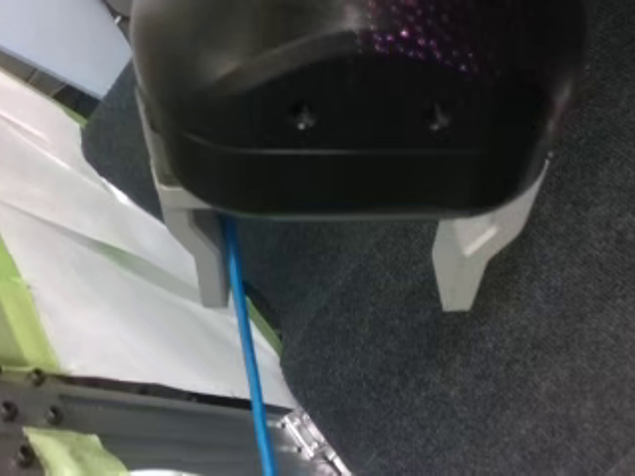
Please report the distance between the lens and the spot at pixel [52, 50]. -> ~988 millimetres.
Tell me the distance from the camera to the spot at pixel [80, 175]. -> ~788 millimetres.
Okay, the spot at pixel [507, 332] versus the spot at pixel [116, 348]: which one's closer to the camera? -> The spot at pixel [116, 348].
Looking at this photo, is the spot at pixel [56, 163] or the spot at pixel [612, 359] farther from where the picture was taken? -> The spot at pixel [56, 163].
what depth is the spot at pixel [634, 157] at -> ~533 millimetres.
